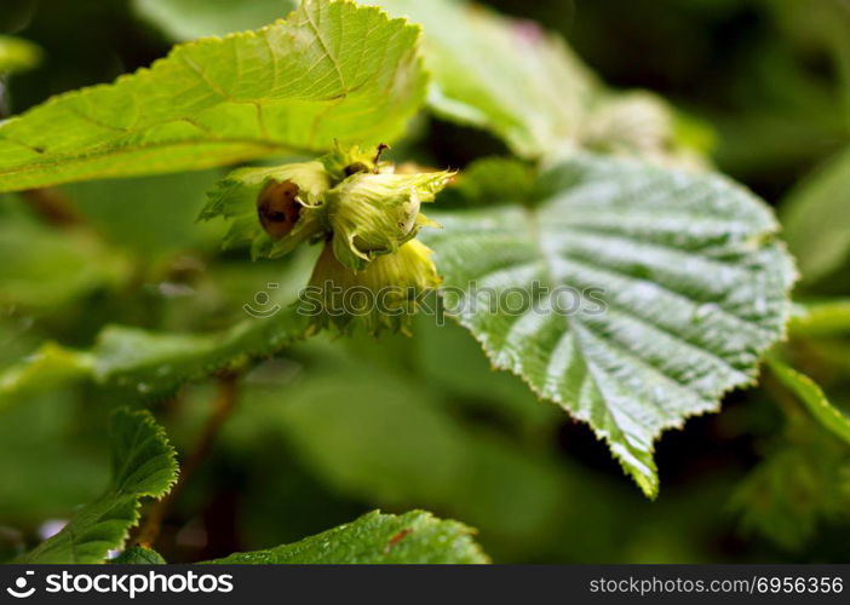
The camera's distance to the large green leaf at x=626, y=291 is greater than its distance to the green hazelnut husk at x=371, y=291 by 5.0 cm.
Measured from the camera, the brown stem at x=193, y=459 is 33.0 cm away.
Looking at the spot at x=149, y=87 and the spot at x=535, y=178, the camera sits closer to the spot at x=149, y=87.
The photo places the spot at x=171, y=93 at a depth of 24.1 cm.
The spot at x=656, y=343 and the large green leaf at x=626, y=291 sit about 1.9 cm from each other.
